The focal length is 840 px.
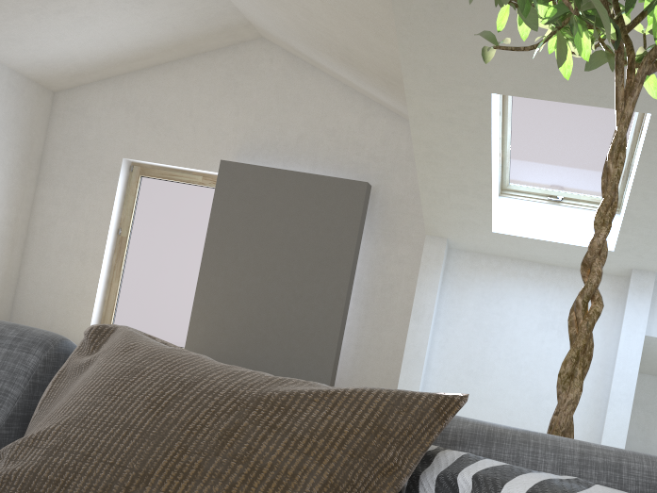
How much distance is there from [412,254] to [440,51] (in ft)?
11.4

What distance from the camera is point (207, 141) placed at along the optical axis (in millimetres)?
9422

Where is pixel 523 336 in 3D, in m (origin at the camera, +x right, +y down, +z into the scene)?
(1.76, 0.81, 7.41)

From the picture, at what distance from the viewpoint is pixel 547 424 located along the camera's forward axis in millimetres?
7248

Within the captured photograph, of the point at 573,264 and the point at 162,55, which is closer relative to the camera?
the point at 573,264

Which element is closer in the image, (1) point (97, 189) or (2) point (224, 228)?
(2) point (224, 228)

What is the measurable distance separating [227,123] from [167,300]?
2059 mm

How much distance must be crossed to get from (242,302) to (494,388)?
2.81 m

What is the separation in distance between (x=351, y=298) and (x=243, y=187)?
1.61 m

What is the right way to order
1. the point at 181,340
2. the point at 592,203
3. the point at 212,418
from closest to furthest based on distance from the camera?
the point at 212,418 < the point at 592,203 < the point at 181,340

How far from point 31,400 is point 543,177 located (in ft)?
20.5

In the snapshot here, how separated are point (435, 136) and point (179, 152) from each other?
13.3 ft

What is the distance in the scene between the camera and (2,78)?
9.14 metres

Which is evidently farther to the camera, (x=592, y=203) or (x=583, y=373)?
(x=592, y=203)

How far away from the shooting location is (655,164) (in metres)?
5.77

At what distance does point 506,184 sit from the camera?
7.17 m

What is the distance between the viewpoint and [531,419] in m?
7.29

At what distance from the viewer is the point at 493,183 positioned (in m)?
6.67

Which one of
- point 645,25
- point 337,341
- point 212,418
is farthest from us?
point 337,341

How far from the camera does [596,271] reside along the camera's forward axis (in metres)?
1.46

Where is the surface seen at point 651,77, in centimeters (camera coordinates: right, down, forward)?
(64, -33, 163)

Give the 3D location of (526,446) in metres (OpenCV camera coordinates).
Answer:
(0.25, 0.26, 1.04)

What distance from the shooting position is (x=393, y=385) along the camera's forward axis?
851cm
